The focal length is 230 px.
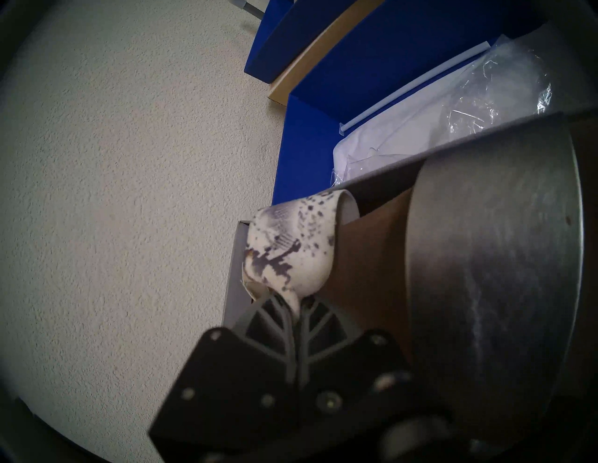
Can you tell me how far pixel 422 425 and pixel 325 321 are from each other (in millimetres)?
47

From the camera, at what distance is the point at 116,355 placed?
0.19 meters

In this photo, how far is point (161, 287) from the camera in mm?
228

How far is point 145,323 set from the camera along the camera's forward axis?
0.21 m

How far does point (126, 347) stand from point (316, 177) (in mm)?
274

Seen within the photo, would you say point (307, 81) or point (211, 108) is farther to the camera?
point (211, 108)

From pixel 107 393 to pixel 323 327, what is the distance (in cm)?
25.5

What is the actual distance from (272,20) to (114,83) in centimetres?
21.9

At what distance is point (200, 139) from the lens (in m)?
0.28

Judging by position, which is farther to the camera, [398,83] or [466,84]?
[398,83]

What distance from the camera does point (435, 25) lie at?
144 millimetres

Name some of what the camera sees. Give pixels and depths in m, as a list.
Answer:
- snake-print strap (287, 249): 0.105 m

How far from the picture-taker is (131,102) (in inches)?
8.92

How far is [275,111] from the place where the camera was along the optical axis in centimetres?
35.5

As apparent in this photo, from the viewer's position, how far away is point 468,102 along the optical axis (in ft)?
0.46

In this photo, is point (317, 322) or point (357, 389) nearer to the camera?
point (357, 389)

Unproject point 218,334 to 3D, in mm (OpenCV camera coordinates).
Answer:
(-27, 36, 76)

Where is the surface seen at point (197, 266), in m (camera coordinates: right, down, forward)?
(-0.114, 0.042, 0.254)
